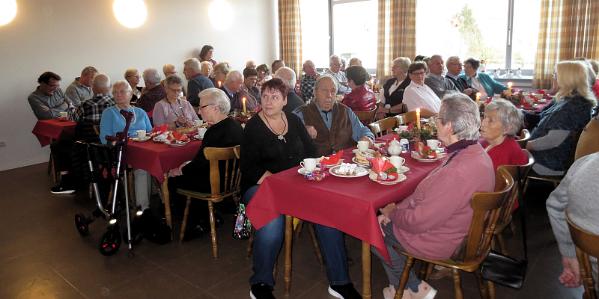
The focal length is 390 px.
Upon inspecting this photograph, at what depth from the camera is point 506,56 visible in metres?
7.65

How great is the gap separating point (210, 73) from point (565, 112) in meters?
5.19

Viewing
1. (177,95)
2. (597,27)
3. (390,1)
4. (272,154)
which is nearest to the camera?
(272,154)

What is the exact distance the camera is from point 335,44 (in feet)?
32.0

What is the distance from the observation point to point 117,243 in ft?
9.27

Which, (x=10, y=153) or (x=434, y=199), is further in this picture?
(x=10, y=153)

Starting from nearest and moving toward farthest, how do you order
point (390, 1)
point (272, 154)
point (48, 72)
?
point (272, 154), point (48, 72), point (390, 1)

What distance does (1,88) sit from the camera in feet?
17.1

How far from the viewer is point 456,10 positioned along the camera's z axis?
316 inches

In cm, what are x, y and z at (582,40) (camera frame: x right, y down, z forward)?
(473, -182, 653)

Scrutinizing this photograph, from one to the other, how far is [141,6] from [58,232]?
483 centimetres

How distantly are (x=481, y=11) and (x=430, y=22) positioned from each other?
99 cm

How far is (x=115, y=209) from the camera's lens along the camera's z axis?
9.20 feet

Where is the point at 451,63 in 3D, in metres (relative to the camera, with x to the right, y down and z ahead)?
(2.01, -1.15, 5.18)

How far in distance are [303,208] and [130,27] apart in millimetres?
6045

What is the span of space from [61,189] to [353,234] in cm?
380

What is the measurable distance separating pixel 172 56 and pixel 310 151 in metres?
5.62

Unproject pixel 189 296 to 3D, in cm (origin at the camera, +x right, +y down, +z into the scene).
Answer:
(-64, 85, 227)

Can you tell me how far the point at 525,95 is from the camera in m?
5.12

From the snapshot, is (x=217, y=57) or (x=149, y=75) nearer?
(x=149, y=75)

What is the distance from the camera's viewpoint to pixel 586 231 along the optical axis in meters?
1.36

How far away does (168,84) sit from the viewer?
393cm
